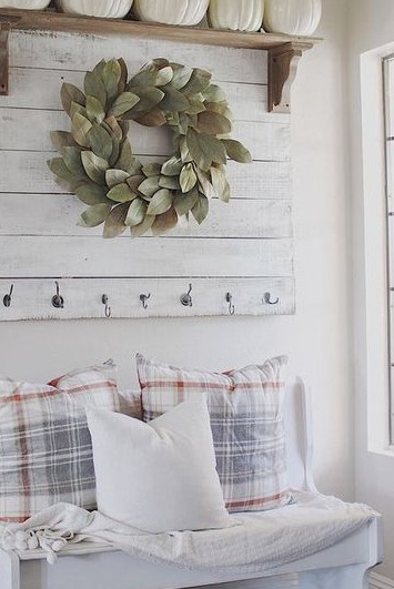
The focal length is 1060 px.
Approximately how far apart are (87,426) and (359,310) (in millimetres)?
1265

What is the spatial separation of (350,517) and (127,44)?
1831 mm

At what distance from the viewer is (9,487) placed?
333 centimetres

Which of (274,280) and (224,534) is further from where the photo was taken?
(274,280)

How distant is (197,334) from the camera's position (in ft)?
12.9

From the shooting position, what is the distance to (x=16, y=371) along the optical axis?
3.69 meters

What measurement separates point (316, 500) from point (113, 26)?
1770mm

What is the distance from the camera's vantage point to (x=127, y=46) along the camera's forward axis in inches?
151

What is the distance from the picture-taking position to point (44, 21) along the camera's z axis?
3503 millimetres

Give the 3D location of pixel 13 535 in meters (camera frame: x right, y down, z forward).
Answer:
(-0.55, 0.72, 3.18)

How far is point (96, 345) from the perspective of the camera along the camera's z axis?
3.79m

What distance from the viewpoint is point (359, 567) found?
11.7ft

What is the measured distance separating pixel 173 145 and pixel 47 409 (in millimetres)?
1087

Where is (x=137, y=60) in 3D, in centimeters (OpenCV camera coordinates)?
(-22, -85, 385)

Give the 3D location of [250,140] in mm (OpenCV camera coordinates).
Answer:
(201, -583, 4005)

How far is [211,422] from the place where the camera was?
11.7 feet

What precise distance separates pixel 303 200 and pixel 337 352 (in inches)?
24.1

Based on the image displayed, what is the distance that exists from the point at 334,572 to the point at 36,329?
135cm

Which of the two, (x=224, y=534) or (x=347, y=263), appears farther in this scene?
(x=347, y=263)

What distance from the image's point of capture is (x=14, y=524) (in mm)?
3286
